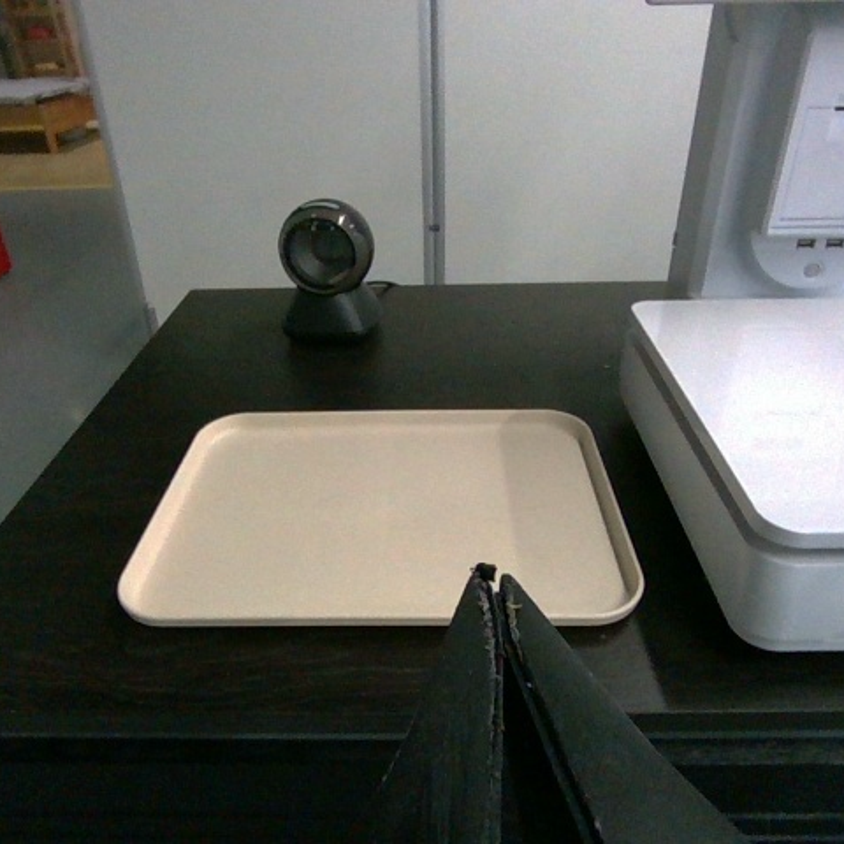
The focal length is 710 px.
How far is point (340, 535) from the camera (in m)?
0.461
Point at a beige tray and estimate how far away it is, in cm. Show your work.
Position in the image: (294, 517)
Edges: (151, 520), (619, 516)
Span in pixels = √((619 - 151)² + (520 - 516)²) = 468 px
Actual span ≈ 30.2 cm
Depth = focal length · actual span / span in pixels = 710 · 30.2 / 468 = 45.8 cm
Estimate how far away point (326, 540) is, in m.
0.456
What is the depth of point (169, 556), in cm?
44.4
